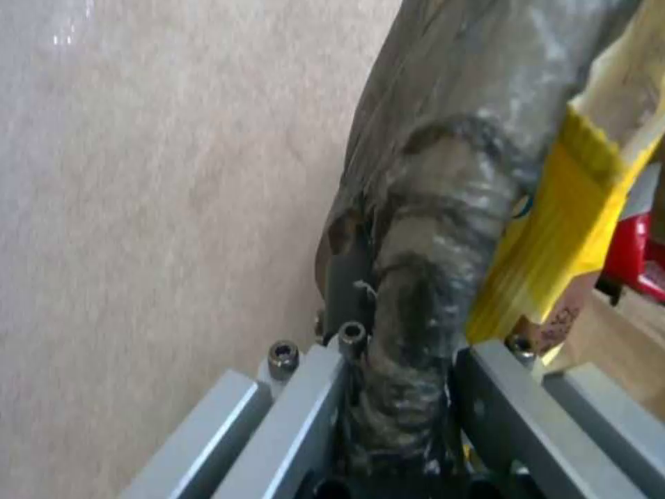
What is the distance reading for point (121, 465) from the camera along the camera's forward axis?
32.7 centimetres

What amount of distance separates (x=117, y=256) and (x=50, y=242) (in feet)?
0.257

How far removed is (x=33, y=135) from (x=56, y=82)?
0.062 m

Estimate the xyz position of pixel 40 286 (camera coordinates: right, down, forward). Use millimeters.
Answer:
(-321, 31, 368)

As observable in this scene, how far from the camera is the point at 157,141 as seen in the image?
1.384 ft

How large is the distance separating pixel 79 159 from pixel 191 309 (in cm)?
20.6

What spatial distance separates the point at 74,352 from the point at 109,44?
0.310 m

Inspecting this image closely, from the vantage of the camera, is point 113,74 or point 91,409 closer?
point 91,409

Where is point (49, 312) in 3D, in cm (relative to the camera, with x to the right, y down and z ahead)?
(-30.5, 5.1, 36.1)

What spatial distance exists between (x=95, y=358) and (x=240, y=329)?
0.494 ft

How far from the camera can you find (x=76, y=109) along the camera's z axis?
42.8cm

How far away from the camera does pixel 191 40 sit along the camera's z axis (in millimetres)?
467

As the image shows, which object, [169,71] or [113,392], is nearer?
[113,392]

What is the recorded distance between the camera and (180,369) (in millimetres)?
354

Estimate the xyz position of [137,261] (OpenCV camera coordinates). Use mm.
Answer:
(-220, 10, 380)

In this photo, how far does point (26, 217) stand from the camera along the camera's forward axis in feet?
1.271

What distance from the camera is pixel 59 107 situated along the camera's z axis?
1.401 feet

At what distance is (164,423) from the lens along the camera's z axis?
34.0 cm

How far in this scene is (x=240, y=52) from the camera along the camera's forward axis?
0.466m

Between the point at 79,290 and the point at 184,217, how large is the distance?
0.124 m
